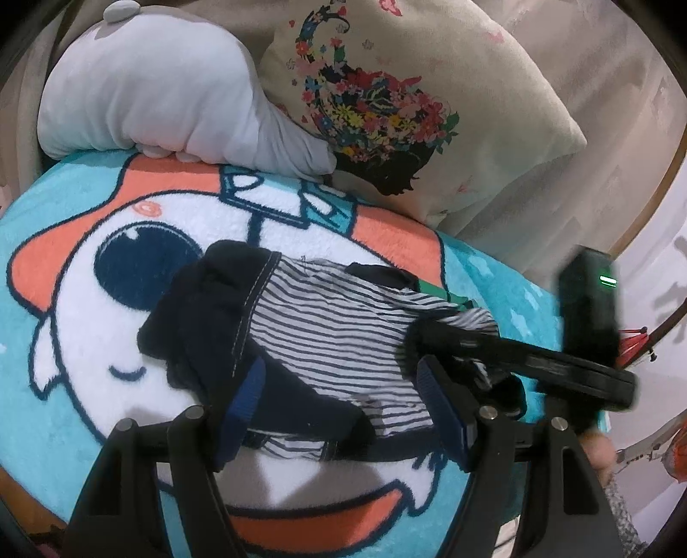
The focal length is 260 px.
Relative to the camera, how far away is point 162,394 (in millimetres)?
120

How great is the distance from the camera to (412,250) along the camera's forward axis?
1.022 feet

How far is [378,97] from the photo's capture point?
19.5 cm

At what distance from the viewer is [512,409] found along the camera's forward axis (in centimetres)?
18.2

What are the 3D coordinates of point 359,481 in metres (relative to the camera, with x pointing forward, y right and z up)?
(0.134, 0.010, -0.121)

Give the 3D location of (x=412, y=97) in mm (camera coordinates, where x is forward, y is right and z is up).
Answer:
(187, 64, 172)

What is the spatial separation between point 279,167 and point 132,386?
26.6cm

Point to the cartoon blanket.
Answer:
(86, 386)

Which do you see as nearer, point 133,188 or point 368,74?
point 368,74

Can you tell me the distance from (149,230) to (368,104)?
0.751 feet

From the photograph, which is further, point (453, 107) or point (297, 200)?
point (297, 200)

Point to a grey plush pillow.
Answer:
(150, 94)

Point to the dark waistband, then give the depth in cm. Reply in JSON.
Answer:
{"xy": [206, 309], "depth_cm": 13.2}

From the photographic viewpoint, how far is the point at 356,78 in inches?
7.24

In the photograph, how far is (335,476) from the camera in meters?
0.13

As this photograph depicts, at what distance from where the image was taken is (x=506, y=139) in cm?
20.8

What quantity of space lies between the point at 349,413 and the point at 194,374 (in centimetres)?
8.5

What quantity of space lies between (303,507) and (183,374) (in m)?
0.10

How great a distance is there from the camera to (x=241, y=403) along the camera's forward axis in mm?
81

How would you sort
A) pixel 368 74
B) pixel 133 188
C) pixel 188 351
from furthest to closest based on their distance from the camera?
pixel 133 188 > pixel 368 74 > pixel 188 351
